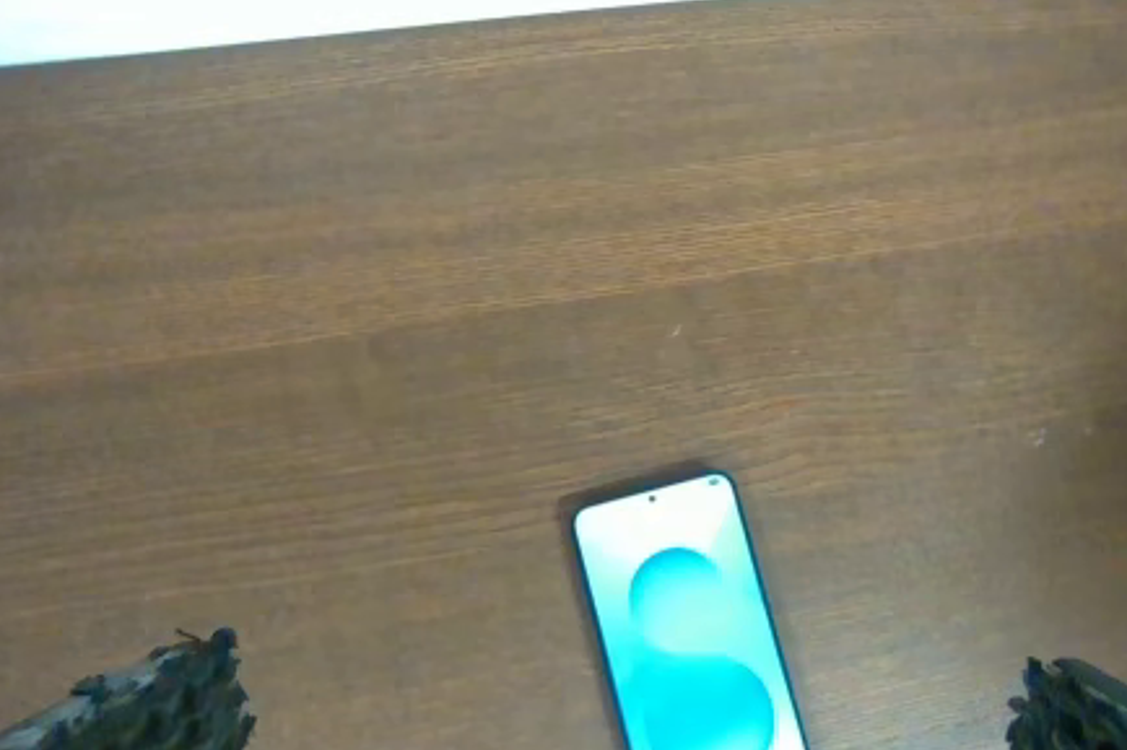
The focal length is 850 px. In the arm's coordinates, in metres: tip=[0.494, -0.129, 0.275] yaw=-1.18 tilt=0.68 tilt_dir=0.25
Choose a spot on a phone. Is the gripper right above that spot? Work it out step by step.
Phone: pixel (676, 590)
Spot straight below the gripper: (570, 611)
Gap right in the picture ≈ 0.045 m
Gap up in the picture ≈ 0.010 m
Picture right, in the arm's axes = (cos(yaw), sin(yaw)) = (cos(-1.18), sin(-1.18)) = (0.381, -0.925)
Picture up, in the arm's axes = (-sin(yaw), cos(yaw)) = (0.925, 0.381)
Move = gap right × picture right + gap up × picture up = 0.045 × (0.381, -0.925) + 0.010 × (0.925, 0.381) = (0.026, -0.038) m
New position = tip + move = (0.494, -0.129) + (0.026, -0.038) = (0.520, -0.167) m
Distance to move = √(0.026² + (-0.038)²) = 0.046 m
Lined up (within 0.02 m)? 0.046 ≥ 0.02, so no
